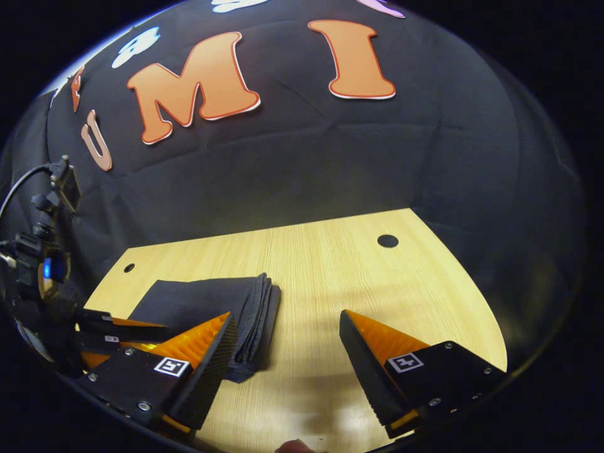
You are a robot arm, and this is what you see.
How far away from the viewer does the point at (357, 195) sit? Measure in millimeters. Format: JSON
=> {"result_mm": 537}
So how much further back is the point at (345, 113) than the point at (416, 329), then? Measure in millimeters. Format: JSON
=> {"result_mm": 128}
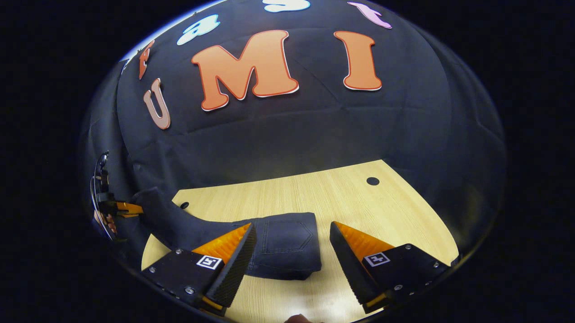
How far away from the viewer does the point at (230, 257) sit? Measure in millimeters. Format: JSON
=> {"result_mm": 78}
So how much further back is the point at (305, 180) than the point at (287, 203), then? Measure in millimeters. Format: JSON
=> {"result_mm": 92}
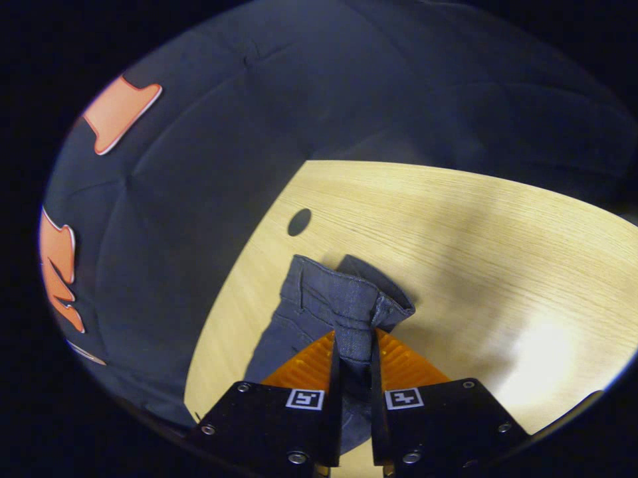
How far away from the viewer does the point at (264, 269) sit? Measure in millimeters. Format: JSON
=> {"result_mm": 344}
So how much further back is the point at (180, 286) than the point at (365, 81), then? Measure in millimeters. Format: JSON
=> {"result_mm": 121}
